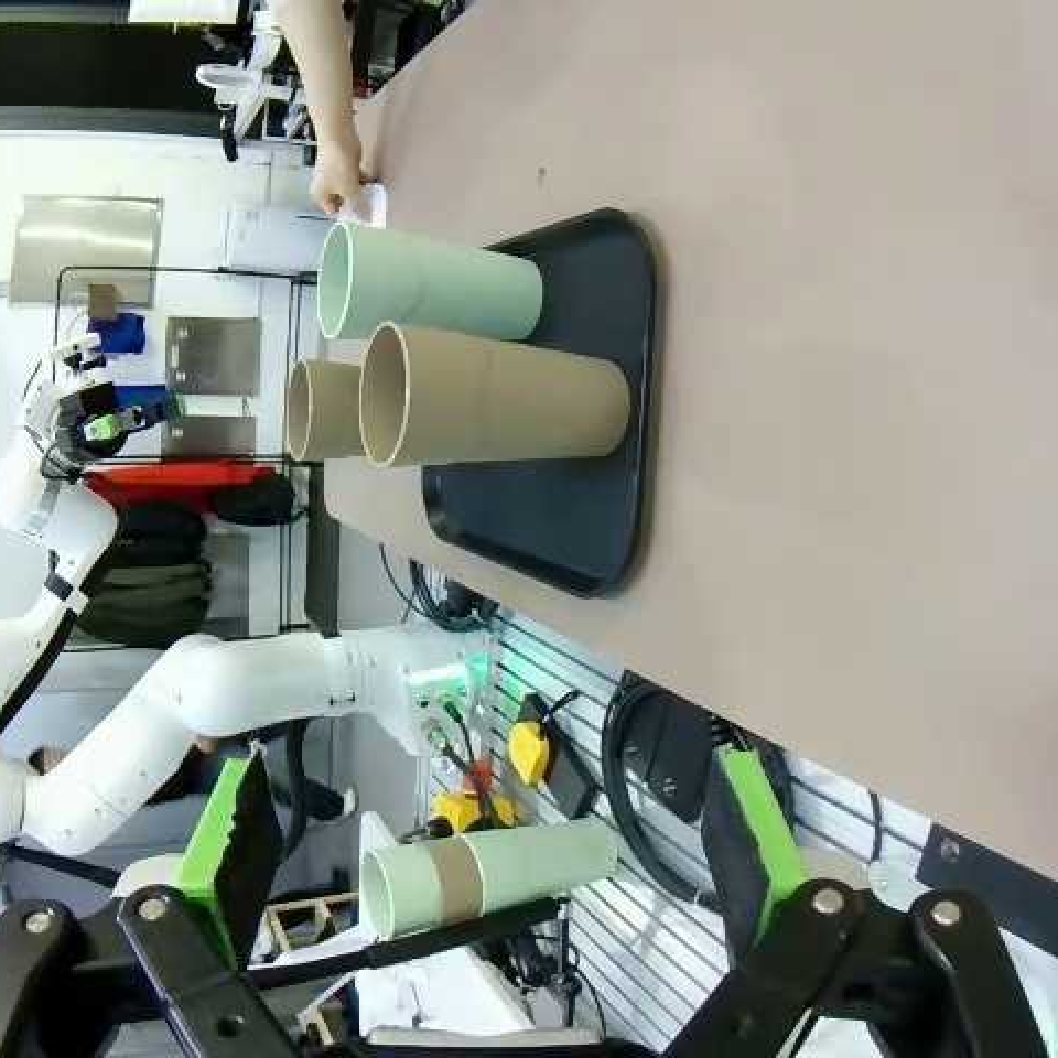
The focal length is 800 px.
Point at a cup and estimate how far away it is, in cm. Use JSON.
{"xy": [448, 397], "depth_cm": 43.5}
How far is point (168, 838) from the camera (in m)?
4.15
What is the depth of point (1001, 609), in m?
0.28
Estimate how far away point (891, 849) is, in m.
0.47
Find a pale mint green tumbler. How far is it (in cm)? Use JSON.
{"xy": [380, 274], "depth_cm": 51.8}
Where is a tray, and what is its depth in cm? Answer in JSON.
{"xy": [556, 519], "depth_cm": 58.7}
